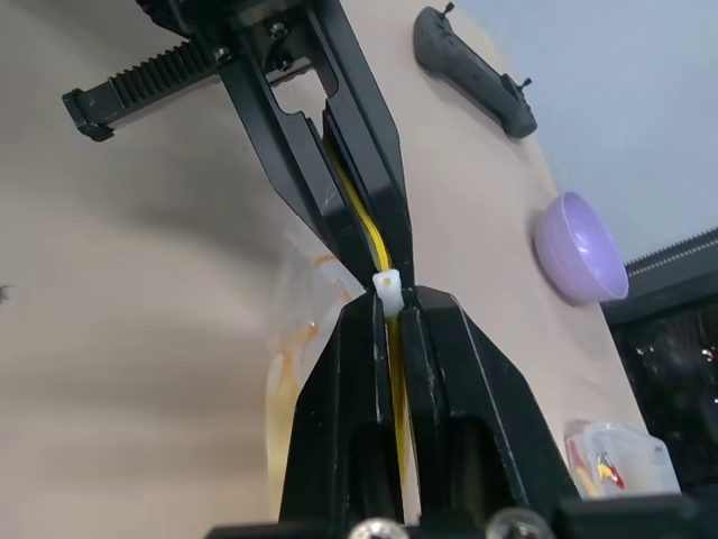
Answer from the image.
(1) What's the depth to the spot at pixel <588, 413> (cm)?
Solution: 41.8
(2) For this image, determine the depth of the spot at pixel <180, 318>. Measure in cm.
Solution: 19.1
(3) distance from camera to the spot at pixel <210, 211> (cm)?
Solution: 22.3
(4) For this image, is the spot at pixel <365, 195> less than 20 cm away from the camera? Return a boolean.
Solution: True
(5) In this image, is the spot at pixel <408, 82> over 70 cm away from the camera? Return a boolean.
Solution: False
